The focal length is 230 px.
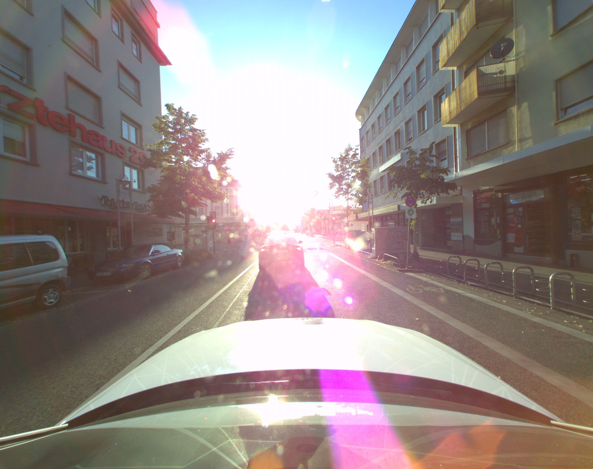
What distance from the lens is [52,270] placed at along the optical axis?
18.4 feet

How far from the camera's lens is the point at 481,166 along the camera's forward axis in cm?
877

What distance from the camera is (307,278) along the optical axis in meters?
7.43

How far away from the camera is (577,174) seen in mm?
7189

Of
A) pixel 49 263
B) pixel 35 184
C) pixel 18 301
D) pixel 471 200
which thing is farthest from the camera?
pixel 471 200

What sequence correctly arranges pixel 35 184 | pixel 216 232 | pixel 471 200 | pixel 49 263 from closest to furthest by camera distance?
pixel 49 263 → pixel 35 184 → pixel 471 200 → pixel 216 232

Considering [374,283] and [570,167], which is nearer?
[374,283]

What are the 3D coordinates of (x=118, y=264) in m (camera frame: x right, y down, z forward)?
(-6.31, 1.05, 8.20)

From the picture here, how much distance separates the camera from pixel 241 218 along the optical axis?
153 ft

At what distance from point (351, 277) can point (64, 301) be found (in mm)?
7911

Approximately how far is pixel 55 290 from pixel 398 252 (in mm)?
12705

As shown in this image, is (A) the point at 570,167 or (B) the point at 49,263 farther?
(A) the point at 570,167

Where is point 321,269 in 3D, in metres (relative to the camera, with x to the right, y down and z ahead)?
(1.02, 1.38, 9.05)

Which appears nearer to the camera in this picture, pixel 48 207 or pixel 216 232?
pixel 48 207

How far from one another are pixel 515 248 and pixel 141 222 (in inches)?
726

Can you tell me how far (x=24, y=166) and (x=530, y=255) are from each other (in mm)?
20319

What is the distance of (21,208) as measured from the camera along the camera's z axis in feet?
26.2

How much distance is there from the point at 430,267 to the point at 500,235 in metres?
4.43

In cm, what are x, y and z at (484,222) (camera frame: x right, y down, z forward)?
(929, -57, 1097)

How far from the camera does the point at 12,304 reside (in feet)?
15.8

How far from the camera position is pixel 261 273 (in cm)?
863

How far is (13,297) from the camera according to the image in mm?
4836

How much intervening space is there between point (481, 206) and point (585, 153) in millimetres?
4278
